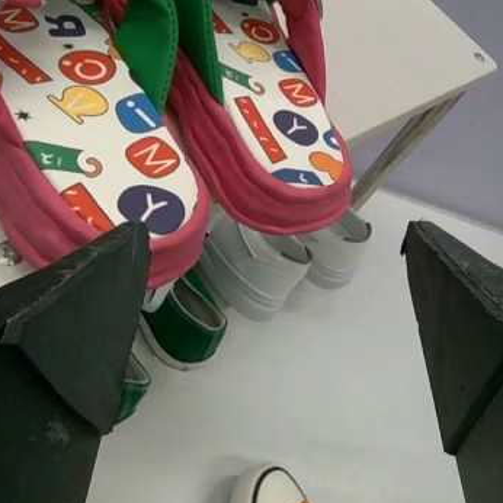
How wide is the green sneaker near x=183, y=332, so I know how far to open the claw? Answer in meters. 0.068 m
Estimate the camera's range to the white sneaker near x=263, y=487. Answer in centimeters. 49.1 cm
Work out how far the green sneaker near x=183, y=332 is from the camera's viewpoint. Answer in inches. 19.1 in
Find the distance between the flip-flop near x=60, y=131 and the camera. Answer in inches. 9.1 in
